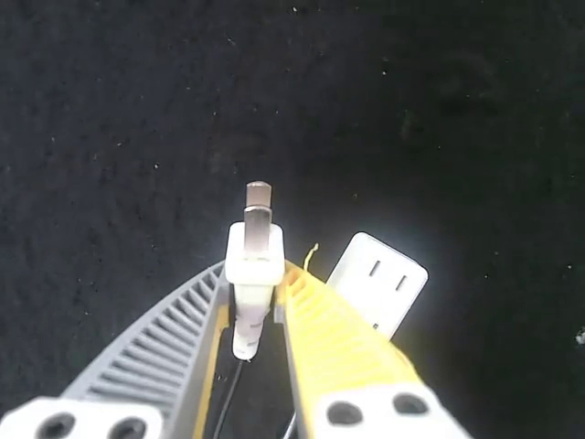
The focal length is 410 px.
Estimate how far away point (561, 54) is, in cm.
18.8
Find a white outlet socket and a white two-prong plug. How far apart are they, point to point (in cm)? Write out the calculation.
White outlet socket: pixel (377, 280), depth: about 16.3 cm
White two-prong plug: pixel (254, 258), depth: about 11.4 cm
Gap in the image plane: about 4.7 cm
Depth gap = 16.3 - 11.4 = 4.9 cm
Distance = sqrt(gap in the image plane^2 + depth gap^2) = sqrt(4.7^2 + 4.9^2) = 6.8 cm
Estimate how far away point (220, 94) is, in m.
0.18
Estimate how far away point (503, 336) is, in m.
0.18
